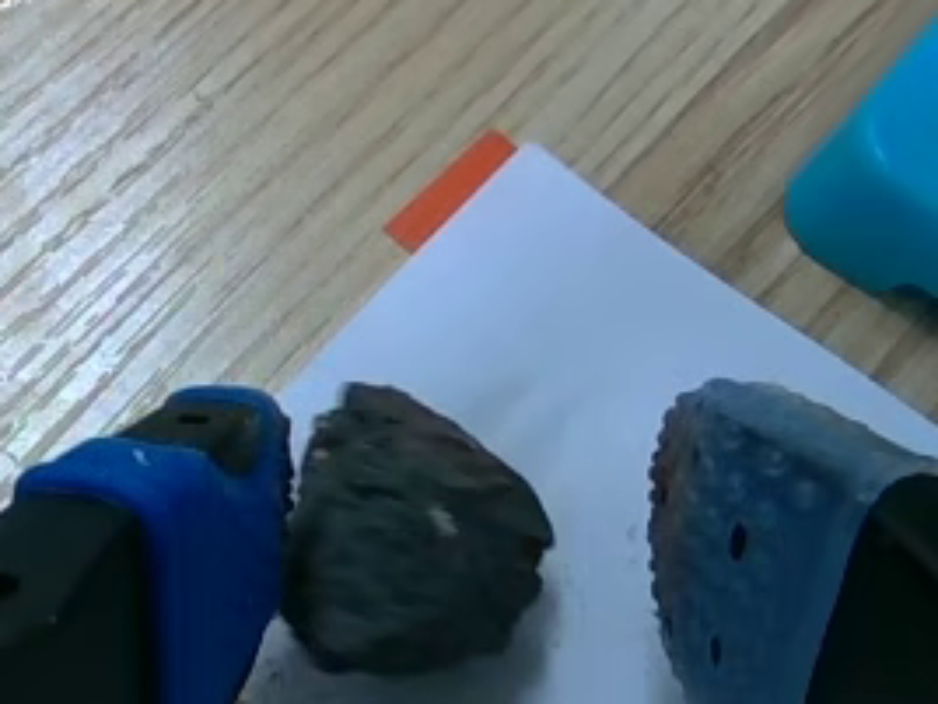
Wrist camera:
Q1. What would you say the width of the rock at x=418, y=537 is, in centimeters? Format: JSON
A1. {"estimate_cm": 2.5}

